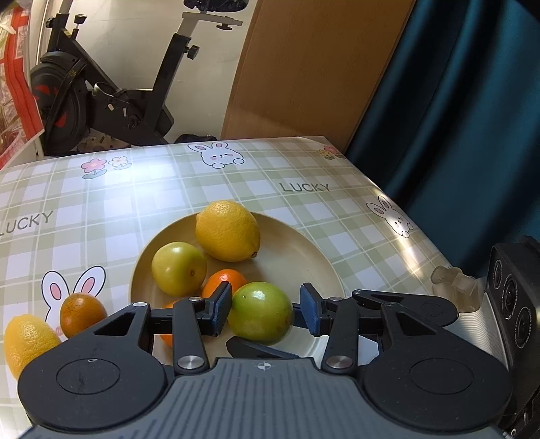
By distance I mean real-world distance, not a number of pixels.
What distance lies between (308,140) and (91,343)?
547 mm

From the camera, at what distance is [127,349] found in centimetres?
6.0

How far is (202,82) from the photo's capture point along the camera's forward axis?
107.7 cm

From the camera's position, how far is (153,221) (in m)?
0.262

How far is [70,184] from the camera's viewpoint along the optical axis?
0.853ft

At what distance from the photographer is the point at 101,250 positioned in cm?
21.8

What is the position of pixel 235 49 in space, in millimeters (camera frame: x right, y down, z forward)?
(-142, -877, 1006)

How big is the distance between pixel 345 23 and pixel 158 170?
0.463 meters

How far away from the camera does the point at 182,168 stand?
0.341 m

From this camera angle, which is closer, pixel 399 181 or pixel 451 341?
pixel 451 341

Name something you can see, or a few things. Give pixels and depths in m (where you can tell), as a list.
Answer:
- counter (152, 188): 0.297 m
- lemon (228, 231): 0.216 m
- yellow-green fruit (179, 268): 0.186 m
- green fruit (260, 312): 0.132 m
- plate (304, 242): 0.267 m
- tangerine (224, 282)

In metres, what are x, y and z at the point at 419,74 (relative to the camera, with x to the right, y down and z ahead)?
(0.335, -0.333, 0.396)

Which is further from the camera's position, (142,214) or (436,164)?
(436,164)

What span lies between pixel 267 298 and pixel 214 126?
51.73 inches

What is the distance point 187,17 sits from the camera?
565mm

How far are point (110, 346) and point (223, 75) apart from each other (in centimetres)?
131.8

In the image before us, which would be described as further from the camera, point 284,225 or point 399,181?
point 399,181

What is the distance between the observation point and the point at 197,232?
8.87 inches
